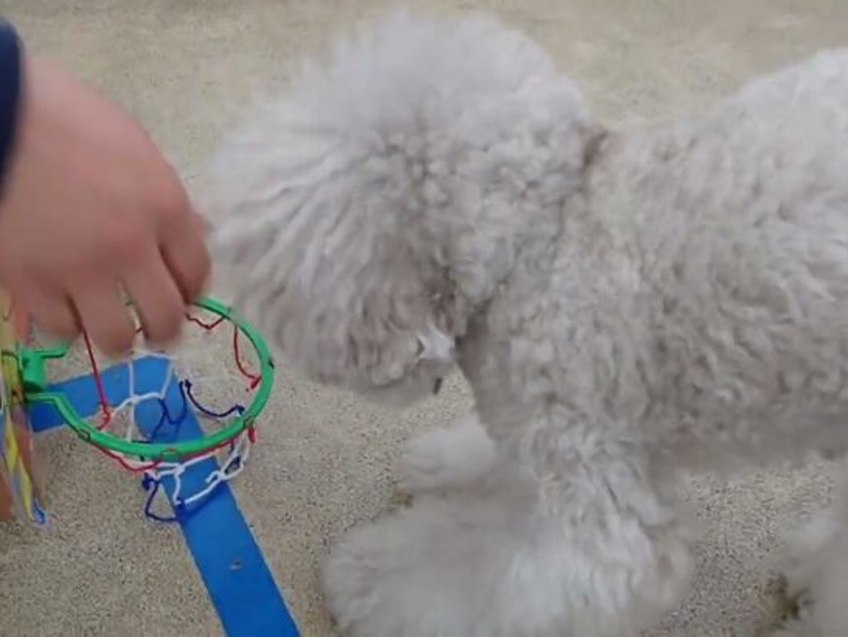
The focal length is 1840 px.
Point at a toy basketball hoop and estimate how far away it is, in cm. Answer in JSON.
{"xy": [165, 401], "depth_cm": 125.4}
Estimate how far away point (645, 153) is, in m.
0.942
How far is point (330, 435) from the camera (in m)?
1.240
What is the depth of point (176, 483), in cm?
119.8
